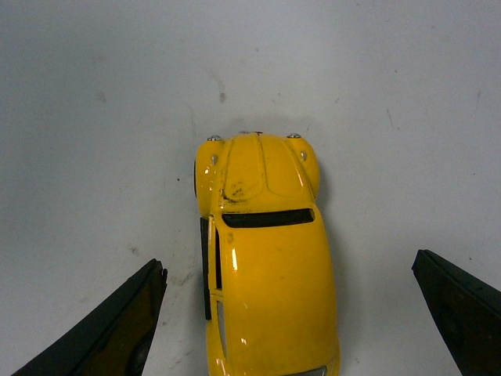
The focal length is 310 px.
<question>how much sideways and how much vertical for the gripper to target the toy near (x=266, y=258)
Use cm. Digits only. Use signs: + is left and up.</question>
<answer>+0.3, +0.4</answer>
